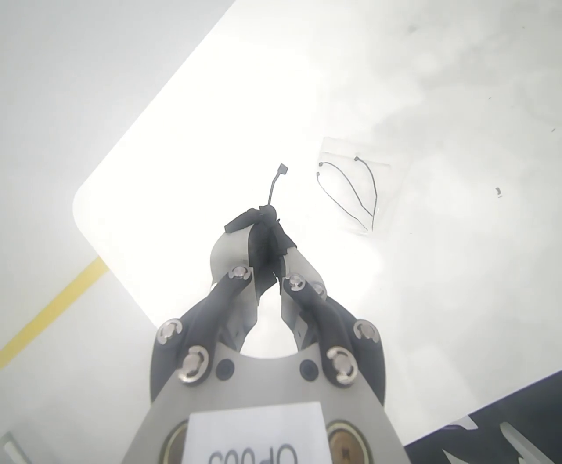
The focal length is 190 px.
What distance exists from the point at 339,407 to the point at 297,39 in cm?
34.7

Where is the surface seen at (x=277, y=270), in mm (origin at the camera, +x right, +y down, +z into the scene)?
(4, 23, 112)

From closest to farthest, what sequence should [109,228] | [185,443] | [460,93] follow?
[185,443] < [460,93] < [109,228]

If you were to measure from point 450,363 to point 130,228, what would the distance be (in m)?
0.498

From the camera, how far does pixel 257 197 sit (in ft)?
0.906

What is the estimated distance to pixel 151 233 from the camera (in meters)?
0.313

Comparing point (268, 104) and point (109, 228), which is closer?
point (268, 104)

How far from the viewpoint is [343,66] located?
24.1 centimetres

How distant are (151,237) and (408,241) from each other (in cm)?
37.1

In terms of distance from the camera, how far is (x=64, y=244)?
2.087 ft

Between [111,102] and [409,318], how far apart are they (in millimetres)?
737

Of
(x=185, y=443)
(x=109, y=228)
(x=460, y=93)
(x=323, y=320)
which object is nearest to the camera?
(x=185, y=443)

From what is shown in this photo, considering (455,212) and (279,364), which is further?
(455,212)

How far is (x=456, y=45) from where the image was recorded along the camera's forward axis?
0.718 ft

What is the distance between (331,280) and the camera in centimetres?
26.8

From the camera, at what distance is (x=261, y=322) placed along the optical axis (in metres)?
0.291

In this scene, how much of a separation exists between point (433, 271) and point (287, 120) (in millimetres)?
268

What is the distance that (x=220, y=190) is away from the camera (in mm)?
286

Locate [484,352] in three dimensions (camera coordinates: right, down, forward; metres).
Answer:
(0.267, 0.152, 0.243)

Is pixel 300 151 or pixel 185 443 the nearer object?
pixel 185 443

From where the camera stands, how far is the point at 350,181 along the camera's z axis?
9.92 inches

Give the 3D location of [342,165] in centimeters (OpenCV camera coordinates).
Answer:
(9.3, -8.3, 25.2)

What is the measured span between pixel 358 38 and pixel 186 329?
341 millimetres
